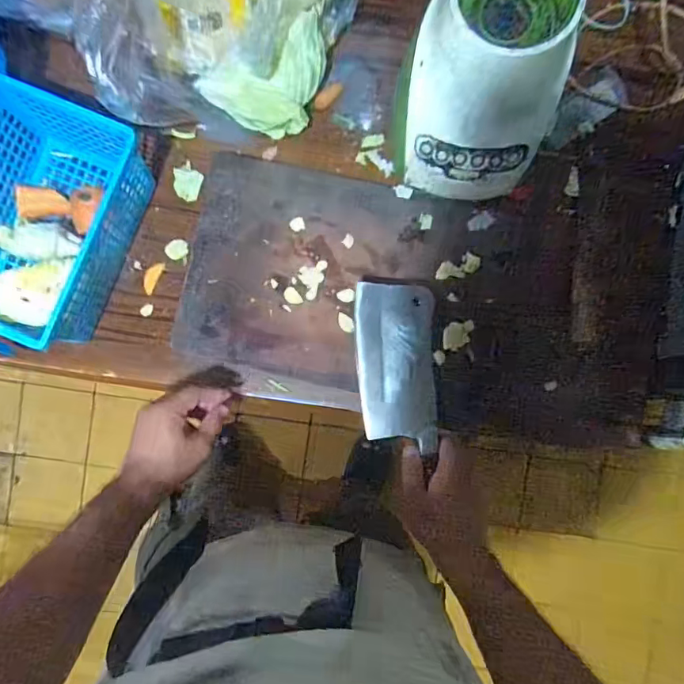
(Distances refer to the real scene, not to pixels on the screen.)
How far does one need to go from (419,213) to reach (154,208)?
1.059 ft

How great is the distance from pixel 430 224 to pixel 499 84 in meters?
0.158

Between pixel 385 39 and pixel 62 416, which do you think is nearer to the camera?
pixel 385 39

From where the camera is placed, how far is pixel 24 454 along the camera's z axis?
1.342 meters

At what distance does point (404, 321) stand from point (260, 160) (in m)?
0.261

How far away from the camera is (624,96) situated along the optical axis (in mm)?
634

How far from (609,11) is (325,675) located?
0.757m

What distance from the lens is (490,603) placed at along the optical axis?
1.376 feet

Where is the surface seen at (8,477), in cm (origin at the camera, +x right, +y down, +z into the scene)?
(-96.0, 39.1, 132.7)

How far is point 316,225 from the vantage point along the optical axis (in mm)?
608

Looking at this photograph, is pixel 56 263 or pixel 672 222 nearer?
pixel 56 263

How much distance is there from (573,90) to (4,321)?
0.688 m

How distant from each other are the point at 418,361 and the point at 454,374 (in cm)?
6.7

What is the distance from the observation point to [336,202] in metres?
0.613

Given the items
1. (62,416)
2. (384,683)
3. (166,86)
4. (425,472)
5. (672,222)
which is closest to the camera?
(384,683)

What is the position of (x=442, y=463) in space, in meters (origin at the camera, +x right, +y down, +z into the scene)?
(0.104, 0.129, 0.507)

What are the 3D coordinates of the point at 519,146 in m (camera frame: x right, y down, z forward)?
(0.178, -0.194, 0.538)

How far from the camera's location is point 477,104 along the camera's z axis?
0.508m

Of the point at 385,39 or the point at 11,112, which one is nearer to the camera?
the point at 11,112

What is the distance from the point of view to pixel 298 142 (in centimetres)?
62.3

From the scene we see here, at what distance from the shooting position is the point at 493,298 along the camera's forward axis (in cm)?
59.0

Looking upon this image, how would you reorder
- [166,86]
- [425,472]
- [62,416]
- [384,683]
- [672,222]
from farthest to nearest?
[62,416] > [672,222] > [166,86] > [425,472] > [384,683]

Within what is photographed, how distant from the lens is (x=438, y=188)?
586 mm
